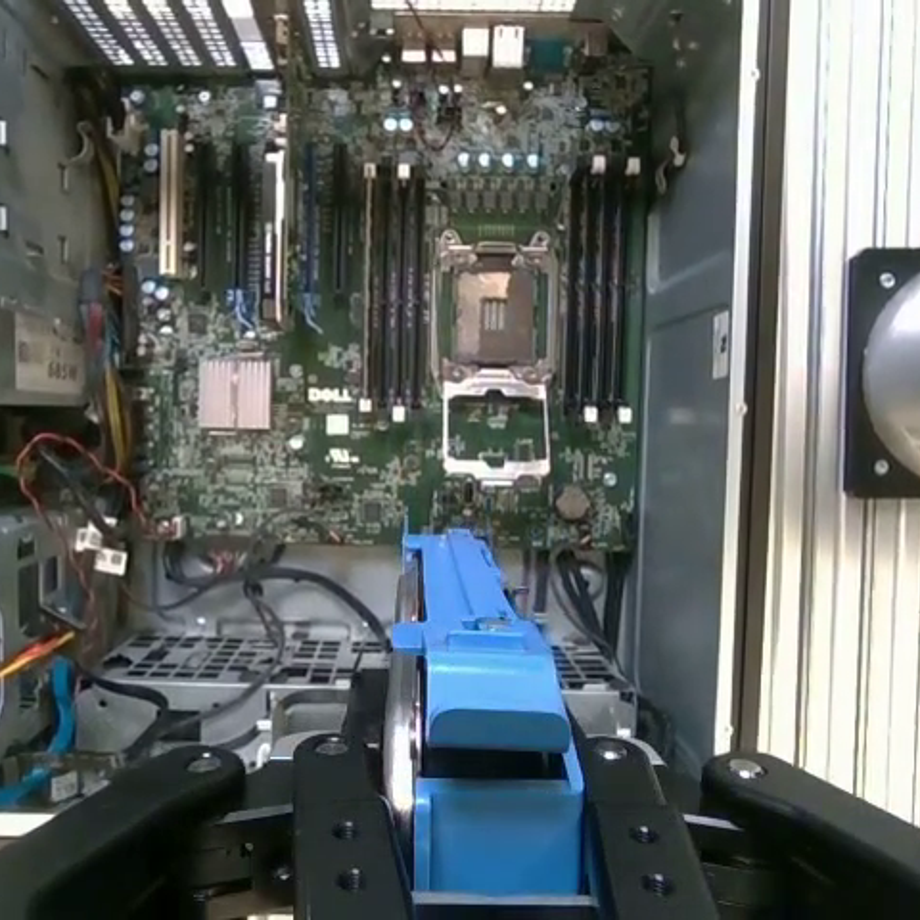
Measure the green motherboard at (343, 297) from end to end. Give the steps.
True size ≈ 31.4 cm
Opposite edges: (131, 292), (641, 304)
Size in pixels = sqrt((641 - 131)^2 + (304 - 292)^2) = 510 px
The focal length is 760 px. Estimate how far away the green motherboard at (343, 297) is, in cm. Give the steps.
Depth = focal length * true size / size in pixels = 760 * 31.4 / 510 = 46.8 cm
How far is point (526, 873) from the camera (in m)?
0.10
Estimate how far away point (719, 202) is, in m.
0.35
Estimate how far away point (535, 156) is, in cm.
45.4
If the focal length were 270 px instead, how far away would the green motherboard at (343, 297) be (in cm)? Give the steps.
Depth = focal length * true size / size in pixels = 270 * 31.4 / 510 = 16.6 cm
